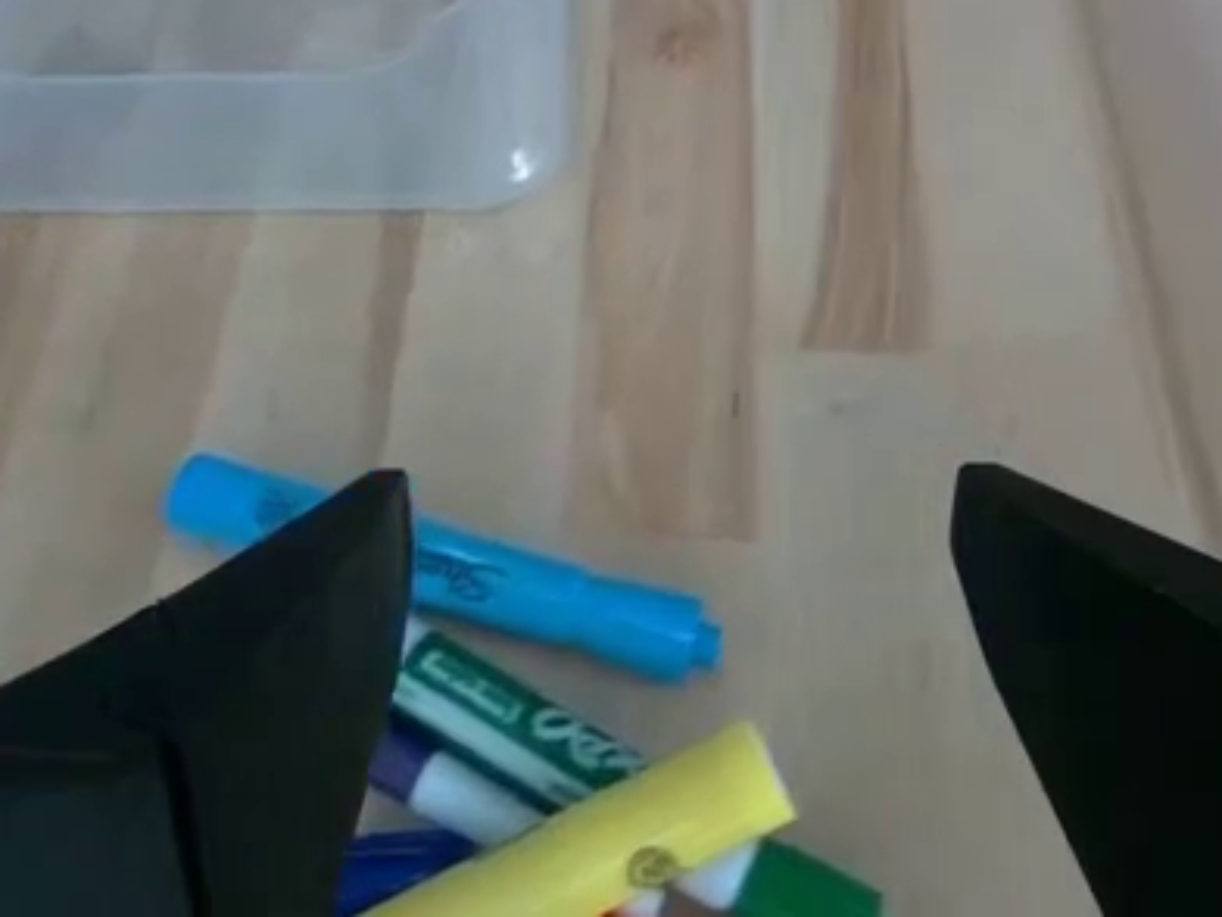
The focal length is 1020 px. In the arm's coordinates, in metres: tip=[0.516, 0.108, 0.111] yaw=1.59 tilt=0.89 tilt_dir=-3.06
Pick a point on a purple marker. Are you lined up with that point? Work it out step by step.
Purple marker: at (419, 775)
Going straight down, the gripper lands at: (713, 721)
Gap right in the image ≈ -0.056 m
Gap up in the image ≈ -0.011 m
Image right, in the arm's axes = (cos(yaw), sin(yaw)) = (cos(1.59), sin(1.59)) = (-0.019, 1.000)
Image up, in the arm's axes = (-sin(yaw), cos(yaw)) = (-1.000, -0.019)
Move = gap right × image right + gap up × image up = -0.056 × (-0.019, 1.000) + (-0.011) × (-1.000, -0.019) = (0.012, -0.056) m
Goal = tip + move = (0.516, 0.108) + (0.012, -0.056) = (0.528, 0.052) m
Length of the move = √(0.012² + (-0.056)²) = 0.057 m
Lined up (within 0.02 m)? 0.057 ≥ 0.02, so no
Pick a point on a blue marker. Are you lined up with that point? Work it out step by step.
Blue marker: at (515, 591)
Going straight down, the gripper lands at: (713, 721)
Gap right in the image ≈ -0.039 m
Gap up in the image ≈ 0.023 m
Image right, in the arm's axes = (cos(yaw), sin(yaw)) = (cos(1.59), sin(1.59)) = (-0.019, 1.000)
Image up, in the arm's axes = (-sin(yaw), cos(yaw)) = (-1.000, -0.019)
Move = gap right × image right + gap up × image up = -0.039 × (-0.019, 1.000) + 0.023 × (-1.000, -0.019) = (-0.022, -0.039) m
Goal = tip + move = (0.516, 0.108) + (-0.022, -0.039) = (0.494, 0.069) m
Length of the move = √((-0.022)² + (-0.039)²) = 0.045 m
Lined up (within 0.02 m)? 0.045 ≥ 0.02, so no
